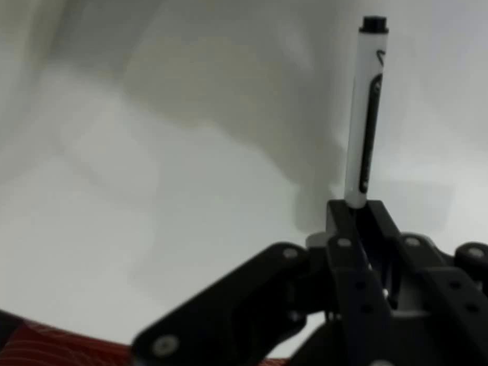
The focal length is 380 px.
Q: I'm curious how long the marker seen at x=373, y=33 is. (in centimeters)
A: 7.4
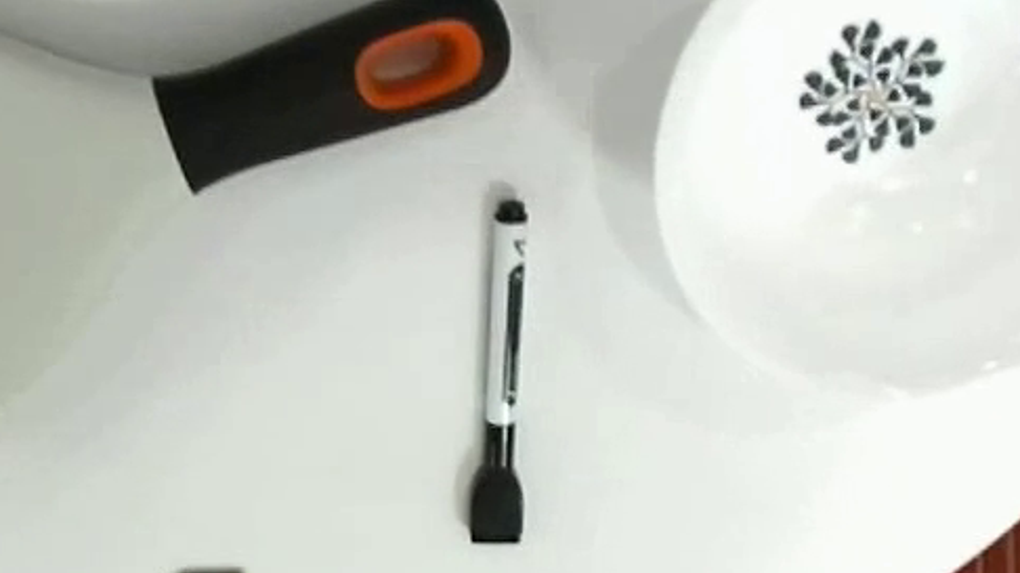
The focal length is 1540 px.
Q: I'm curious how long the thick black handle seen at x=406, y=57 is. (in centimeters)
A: 10.1
